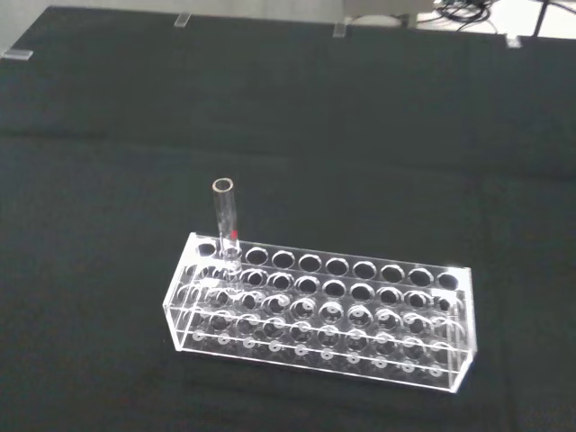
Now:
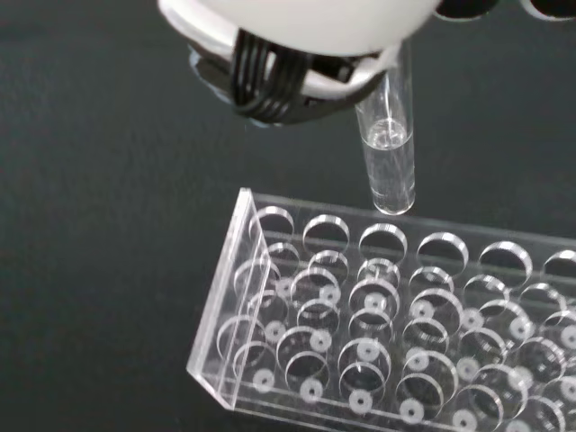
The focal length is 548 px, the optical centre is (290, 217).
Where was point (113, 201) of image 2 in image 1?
[140, 227]
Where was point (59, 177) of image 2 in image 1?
[111, 213]
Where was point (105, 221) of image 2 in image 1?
[134, 237]
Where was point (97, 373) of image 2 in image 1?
[122, 310]
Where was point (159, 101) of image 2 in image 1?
[172, 179]
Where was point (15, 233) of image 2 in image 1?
[83, 239]
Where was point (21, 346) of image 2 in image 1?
[81, 294]
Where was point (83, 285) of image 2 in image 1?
[119, 268]
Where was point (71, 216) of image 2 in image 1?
[115, 233]
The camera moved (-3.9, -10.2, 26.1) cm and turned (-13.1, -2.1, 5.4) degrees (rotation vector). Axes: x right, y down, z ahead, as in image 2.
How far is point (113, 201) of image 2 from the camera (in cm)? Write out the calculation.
Match in image 1: (140, 227)
Lens distortion: small
With the camera's turn undone = (140, 227) rotated by (13.1, 2.1, -5.4) degrees = (154, 114)
Parallax in y = 114 − 201 = -87 px
Pixels from centre = 114 − 217 = -103 px
Depth = (focal length × move down − pixels from centre × move ahead) ÷ parallax = (548 × (-10.2) − (-103) × 26.1) ÷ (-87) = (-5589.6 − (-2688.3)) ÷ (-87) = -2901.3 ÷ (-87) = 33.3 cm
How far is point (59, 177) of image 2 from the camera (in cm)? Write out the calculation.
Match in image 1: (111, 213)
Lens distortion: small
With the camera's turn undone = (111, 213) rotated by (13.1, 2.1, -5.4) degrees = (123, 103)
Parallax in y = 103 − 177 = -74 px
Pixels from centre = 103 − 217 = -114 px
Depth = (focal length × move down − pixels from centre × move ahead) ÷ parallax = (548 × (-10.2) − (-114) × 26.1) ÷ (-74) = (-5589.6 − (-2975.4)) ÷ (-74) = -2614.2 ÷ (-74) = 35.3 cm
